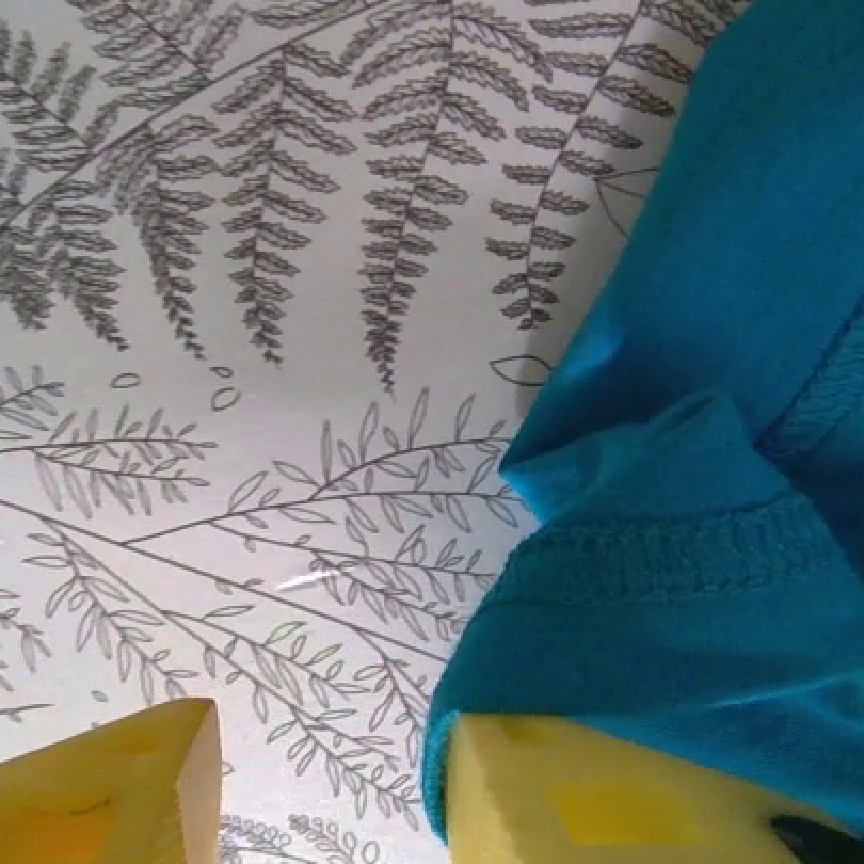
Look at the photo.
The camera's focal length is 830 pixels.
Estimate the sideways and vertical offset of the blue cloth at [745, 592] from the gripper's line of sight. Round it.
I'd say 0.05 m right and 0.01 m up.
